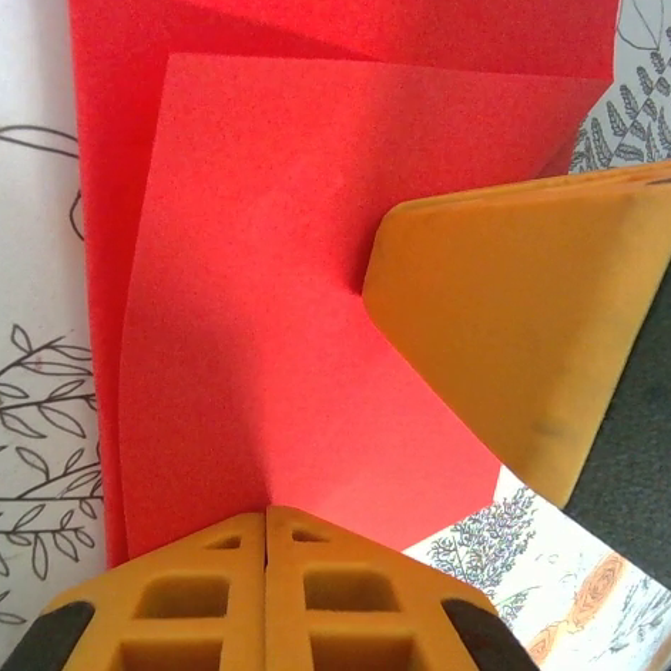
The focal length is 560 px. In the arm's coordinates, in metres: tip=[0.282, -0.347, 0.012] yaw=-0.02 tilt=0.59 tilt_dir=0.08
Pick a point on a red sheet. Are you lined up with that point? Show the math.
Red sheet: pixel (319, 425)
Spot straight below the gripper: (260, 532)
Gap right in the image: about 0.012 m
Gap up in the image: about 0.017 m
Image right, in the arm's axes = (cos(yaw), sin(yaw)) = (cos(-0.02), sin(-0.02)) = (1.000, -0.020)
Image up, in the arm's axes = (-sin(yaw), cos(yaw)) = (0.020, 1.000)
Move = gap right * image right + gap up * image up = 0.012 * (1.000, -0.020) + 0.017 * (0.020, 1.000) = (0.012, 0.017) m
Target = tip + move = (0.282, -0.347) + (0.012, 0.017) = (0.294, -0.330) m
Length of the move = sqrt(0.012^2 + 0.017^2) = 0.021 m
Lined up (within 0.02 m)? 0.021 >= 0.02, so no
